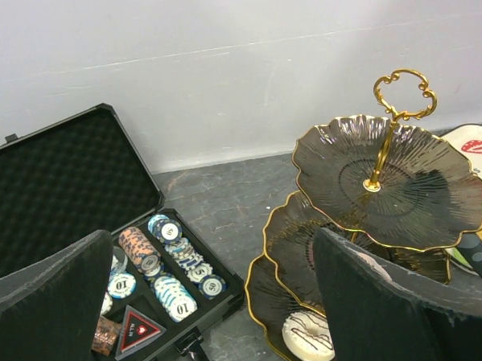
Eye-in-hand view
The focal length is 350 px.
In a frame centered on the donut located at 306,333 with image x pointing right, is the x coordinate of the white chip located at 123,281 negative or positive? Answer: negative
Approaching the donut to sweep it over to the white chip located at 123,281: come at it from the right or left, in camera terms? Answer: right
